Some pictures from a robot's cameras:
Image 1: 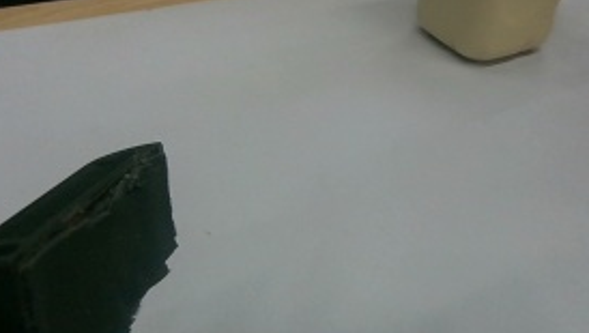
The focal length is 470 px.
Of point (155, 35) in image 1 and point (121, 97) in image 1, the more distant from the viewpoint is point (155, 35) in image 1.
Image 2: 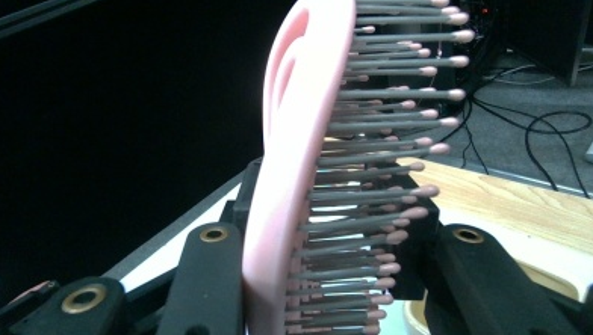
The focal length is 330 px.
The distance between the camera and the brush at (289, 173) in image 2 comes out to 5.8 centimeters.
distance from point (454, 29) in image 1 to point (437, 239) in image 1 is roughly 17.3 centimeters
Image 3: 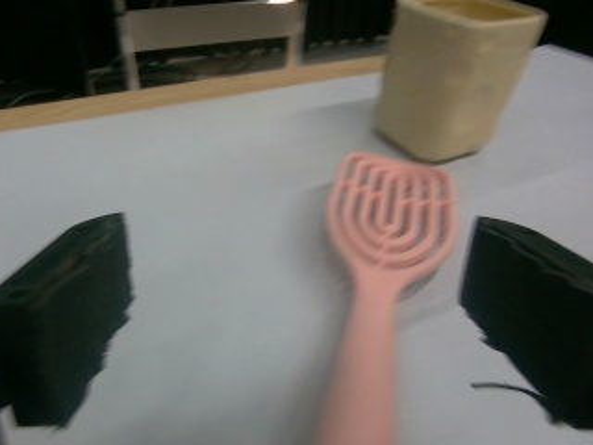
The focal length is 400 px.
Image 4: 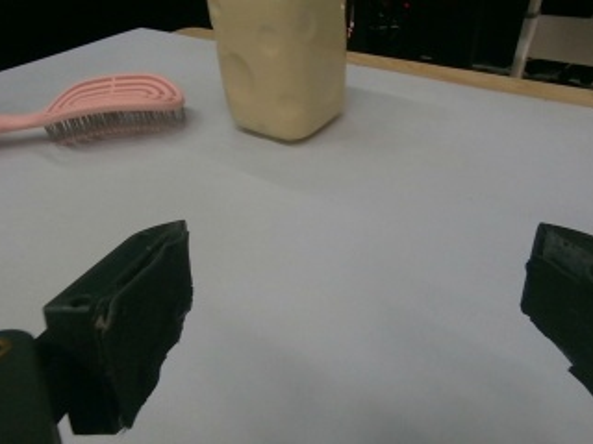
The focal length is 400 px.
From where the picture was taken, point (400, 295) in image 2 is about 8.2 centimeters away.
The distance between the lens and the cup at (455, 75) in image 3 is 29.2 centimeters.
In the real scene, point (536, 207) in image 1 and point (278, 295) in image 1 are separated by 12.9 centimeters, point to point.
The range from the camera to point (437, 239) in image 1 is 20.3 centimeters.
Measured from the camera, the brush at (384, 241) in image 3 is 22.6 centimeters away.
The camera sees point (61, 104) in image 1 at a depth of 28.7 centimeters.
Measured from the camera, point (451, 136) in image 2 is 145.2 centimeters away.
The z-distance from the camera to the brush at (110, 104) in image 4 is 33.9 centimeters.
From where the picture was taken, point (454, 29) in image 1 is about 30.9 centimeters away.
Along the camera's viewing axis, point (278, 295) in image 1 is 18.7 centimeters out.
